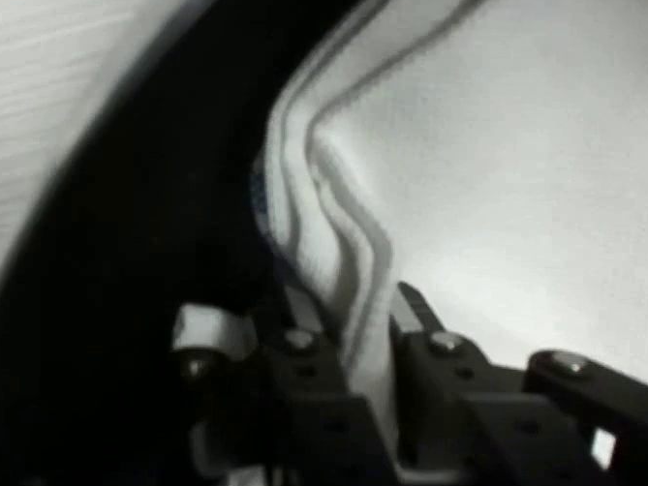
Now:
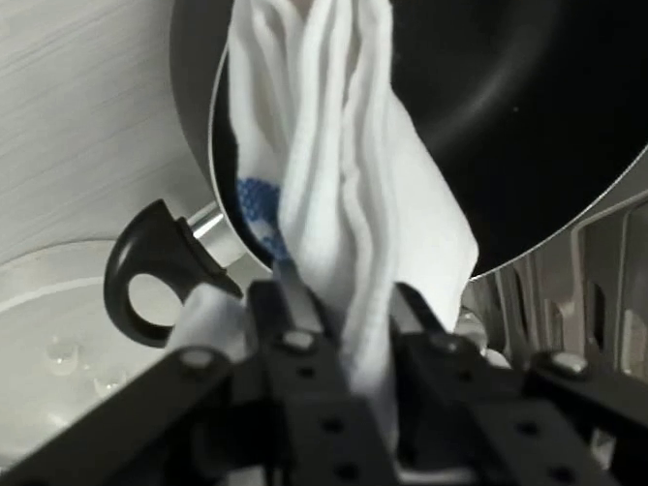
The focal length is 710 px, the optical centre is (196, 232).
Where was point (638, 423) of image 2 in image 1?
on the gripper
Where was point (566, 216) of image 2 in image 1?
out of view
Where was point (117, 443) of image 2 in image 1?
on the gripper
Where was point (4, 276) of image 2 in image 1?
out of view
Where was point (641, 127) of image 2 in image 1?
out of view
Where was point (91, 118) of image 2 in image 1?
out of view
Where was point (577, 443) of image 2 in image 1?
on the gripper
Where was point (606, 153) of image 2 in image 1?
out of view
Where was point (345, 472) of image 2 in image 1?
on the gripper
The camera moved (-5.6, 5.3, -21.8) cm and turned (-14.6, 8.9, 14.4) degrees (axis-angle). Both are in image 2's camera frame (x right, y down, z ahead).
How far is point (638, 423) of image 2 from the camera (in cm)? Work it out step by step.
Match in image 1: it moves with the camera, so can't triangulate
Depth: about 10.8 cm
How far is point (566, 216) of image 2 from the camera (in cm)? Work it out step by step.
Match in image 1: out of view, so can't triangulate
Depth: about 38.8 cm
